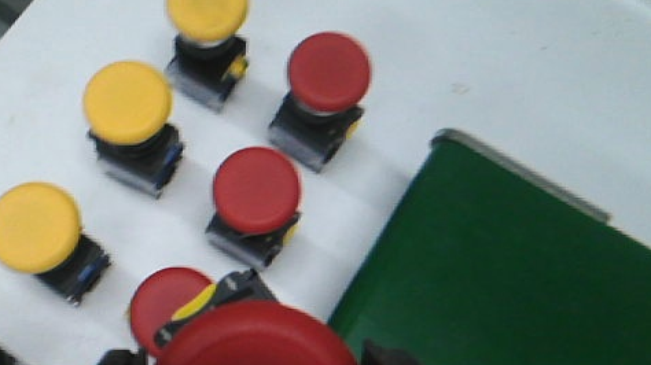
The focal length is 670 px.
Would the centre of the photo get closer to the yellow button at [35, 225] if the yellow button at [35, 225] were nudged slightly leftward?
no
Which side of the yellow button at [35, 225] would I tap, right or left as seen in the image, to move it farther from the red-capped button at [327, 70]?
right
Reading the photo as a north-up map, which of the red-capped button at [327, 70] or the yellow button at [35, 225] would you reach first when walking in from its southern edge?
the yellow button
